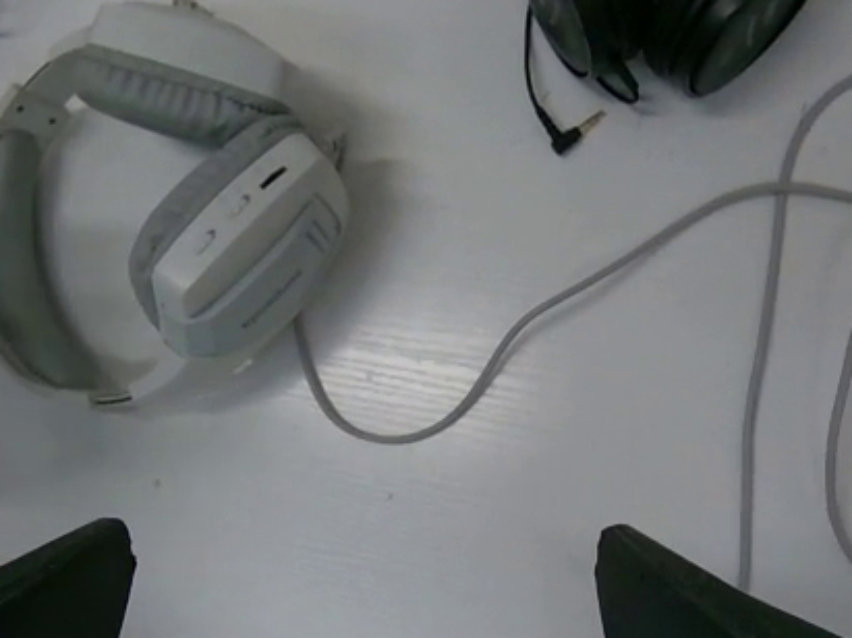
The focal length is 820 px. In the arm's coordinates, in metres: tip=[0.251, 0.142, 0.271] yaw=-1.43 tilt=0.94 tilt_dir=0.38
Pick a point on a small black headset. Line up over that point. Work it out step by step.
Small black headset: pixel (701, 17)
Going straight down, the gripper lands at: (547, 492)
Offset right in the picture ≈ 0.069 m
Offset up in the picture ≈ 0.191 m
Picture right, in the arm's axes = (cos(yaw), sin(yaw)) = (cos(-1.43), sin(-1.43)) = (0.140, -0.990)
Picture up, in the arm's axes = (-sin(yaw), cos(yaw)) = (0.990, 0.140)
Move = offset right × picture right + offset up × picture up = 0.069 × (0.140, -0.990) + 0.191 × (0.990, 0.140) = (0.199, -0.042) m
Target = tip + move = (0.251, 0.142) + (0.199, -0.042) = (0.450, 0.100) m
Distance to move = √(0.199² + (-0.042)²) = 0.203 m
Lined up to begin with (within 0.02 m)? 0.203 ≥ 0.02, so no
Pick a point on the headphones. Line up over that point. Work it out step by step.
Headphones: pixel (229, 259)
Going straight down, the gripper lands at: (547, 492)
Offset right in the picture ≈ -0.122 m
Offset up in the picture ≈ 0.100 m
Picture right, in the arm's axes = (cos(yaw), sin(yaw)) = (cos(-1.43), sin(-1.43)) = (0.140, -0.990)
Picture up, in the arm's axes = (-sin(yaw), cos(yaw)) = (0.990, 0.140)
Move = offset right × picture right + offset up × picture up = -0.122 × (0.140, -0.990) + 0.100 × (0.990, 0.140) = (0.082, 0.135) m
Target = tip + move = (0.251, 0.142) + (0.082, 0.135) = (0.333, 0.277) m
Distance to move = √(0.082² + 0.135²) = 0.158 m
Lined up to begin with (within 0.02 m)? 0.158 ≥ 0.02, so no
